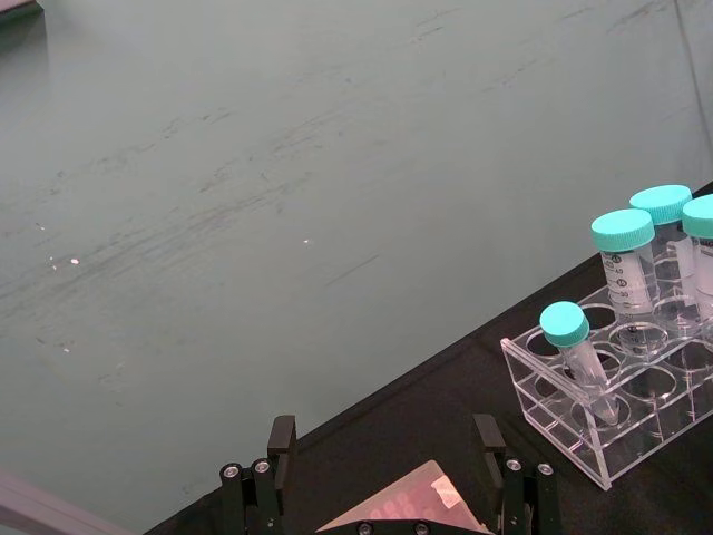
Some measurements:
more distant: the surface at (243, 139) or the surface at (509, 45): The surface at (509, 45)
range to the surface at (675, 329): 0.304 meters
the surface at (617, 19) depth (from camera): 0.840 meters
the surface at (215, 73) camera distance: 0.636 meters
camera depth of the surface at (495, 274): 0.887 meters
